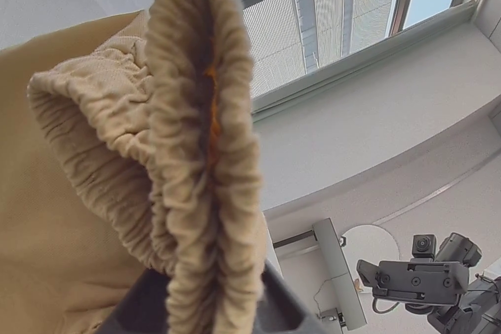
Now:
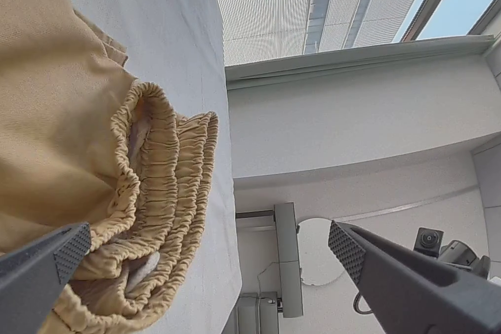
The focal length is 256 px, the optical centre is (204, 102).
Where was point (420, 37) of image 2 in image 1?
[407, 23]
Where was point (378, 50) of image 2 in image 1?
[375, 49]
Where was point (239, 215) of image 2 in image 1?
[280, 243]
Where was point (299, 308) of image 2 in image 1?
[361, 317]
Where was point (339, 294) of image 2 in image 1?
hidden
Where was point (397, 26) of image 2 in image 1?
[386, 16]
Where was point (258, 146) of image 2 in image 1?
[283, 171]
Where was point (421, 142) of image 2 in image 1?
[438, 125]
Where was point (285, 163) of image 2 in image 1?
[313, 181]
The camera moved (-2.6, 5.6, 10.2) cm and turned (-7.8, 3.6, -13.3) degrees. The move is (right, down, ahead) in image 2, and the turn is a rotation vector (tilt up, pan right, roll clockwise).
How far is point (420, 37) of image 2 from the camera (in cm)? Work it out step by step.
In image 1: (407, 23)
Lens distortion: too large to triangulate
Depth ≈ 182.2 cm
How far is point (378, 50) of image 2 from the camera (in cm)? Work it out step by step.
In image 1: (375, 49)
Lens distortion: too large to triangulate
Depth ≈ 182.3 cm
